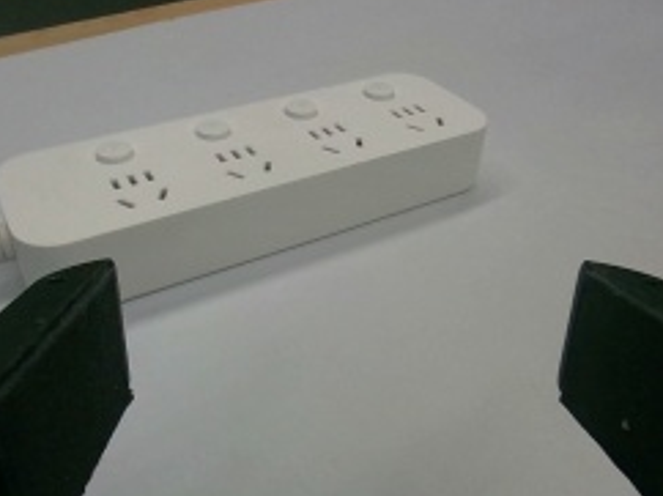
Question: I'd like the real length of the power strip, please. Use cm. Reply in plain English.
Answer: Measured end to end, the power strip is approximately 19.2 cm.

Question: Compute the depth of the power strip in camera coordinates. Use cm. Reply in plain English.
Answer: The power strip is at a depth of 21.4 cm.

